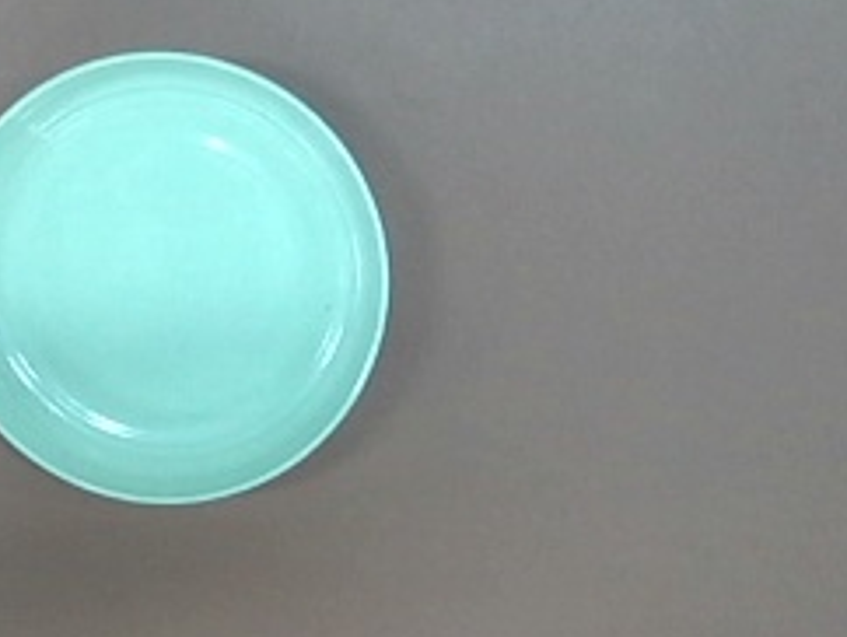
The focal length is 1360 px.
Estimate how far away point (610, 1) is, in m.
0.580
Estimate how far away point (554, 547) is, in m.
0.631
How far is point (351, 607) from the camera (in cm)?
64.3
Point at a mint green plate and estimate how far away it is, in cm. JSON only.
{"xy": [162, 271], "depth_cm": 61.4}
